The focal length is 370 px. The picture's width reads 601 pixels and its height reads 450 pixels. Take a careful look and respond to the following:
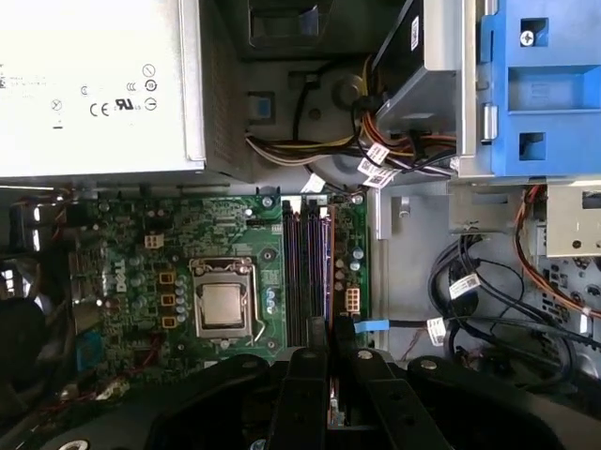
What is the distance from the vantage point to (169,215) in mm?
299

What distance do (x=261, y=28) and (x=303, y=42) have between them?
0.018 metres

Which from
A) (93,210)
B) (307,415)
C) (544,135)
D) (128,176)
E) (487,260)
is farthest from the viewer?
(487,260)

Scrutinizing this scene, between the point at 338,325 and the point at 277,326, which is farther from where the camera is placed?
the point at 277,326

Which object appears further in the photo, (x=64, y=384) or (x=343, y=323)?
(x=64, y=384)

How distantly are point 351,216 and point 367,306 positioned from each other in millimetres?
77

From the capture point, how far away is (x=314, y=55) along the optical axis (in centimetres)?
29.5

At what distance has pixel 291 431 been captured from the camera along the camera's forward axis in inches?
2.97

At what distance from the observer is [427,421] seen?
7.9 centimetres

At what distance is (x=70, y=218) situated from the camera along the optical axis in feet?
0.904

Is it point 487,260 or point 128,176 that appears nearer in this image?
point 128,176

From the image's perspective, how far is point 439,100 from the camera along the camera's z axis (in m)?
0.198

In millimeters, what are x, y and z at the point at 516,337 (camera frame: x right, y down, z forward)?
(187, 94, 318)

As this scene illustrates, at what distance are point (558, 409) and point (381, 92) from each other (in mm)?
194

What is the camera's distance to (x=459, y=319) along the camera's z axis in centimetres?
28.4

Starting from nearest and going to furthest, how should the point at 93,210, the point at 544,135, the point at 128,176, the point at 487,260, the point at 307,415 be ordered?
1. the point at 307,415
2. the point at 544,135
3. the point at 128,176
4. the point at 93,210
5. the point at 487,260

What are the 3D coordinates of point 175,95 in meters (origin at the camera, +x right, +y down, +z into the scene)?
(-0.052, -0.055, 0.152)

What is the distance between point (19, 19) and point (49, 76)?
0.081 ft

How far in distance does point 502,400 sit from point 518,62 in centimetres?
12.2

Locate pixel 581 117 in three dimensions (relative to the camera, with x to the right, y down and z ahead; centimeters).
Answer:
(10.9, -4.3, 14.3)

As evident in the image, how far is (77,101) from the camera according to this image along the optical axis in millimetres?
152

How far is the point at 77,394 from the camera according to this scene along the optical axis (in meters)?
0.288

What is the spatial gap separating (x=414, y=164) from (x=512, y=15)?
0.155m
